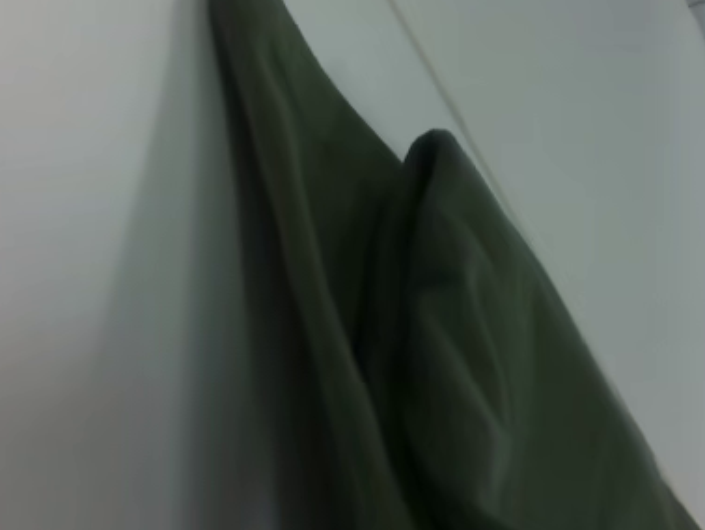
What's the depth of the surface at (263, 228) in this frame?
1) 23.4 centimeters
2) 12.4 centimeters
1

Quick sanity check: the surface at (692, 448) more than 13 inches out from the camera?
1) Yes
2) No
1

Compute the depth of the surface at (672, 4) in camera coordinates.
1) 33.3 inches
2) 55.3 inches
1

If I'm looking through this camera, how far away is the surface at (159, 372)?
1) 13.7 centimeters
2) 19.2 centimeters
2

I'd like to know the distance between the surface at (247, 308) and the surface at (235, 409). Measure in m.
0.022 meters

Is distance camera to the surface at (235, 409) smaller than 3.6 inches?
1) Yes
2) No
2

